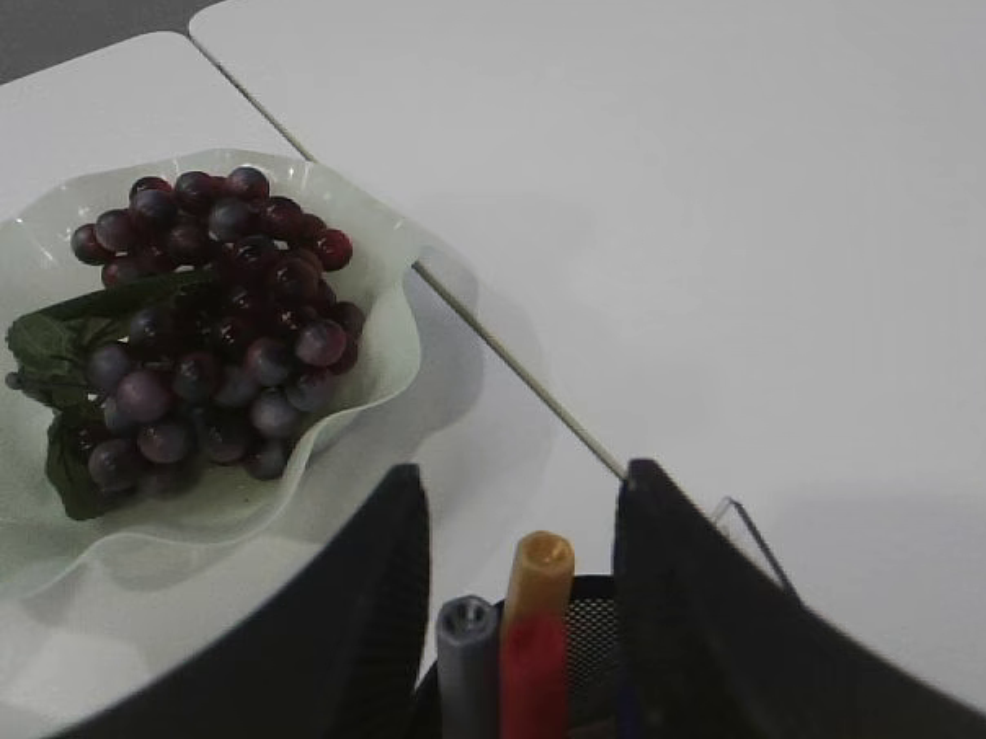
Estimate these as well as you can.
To land the fingertips on the pen holder near (593, 650), translate the gripper 0.7 inches to the right, 3.0 inches down and 1.5 inches forward.
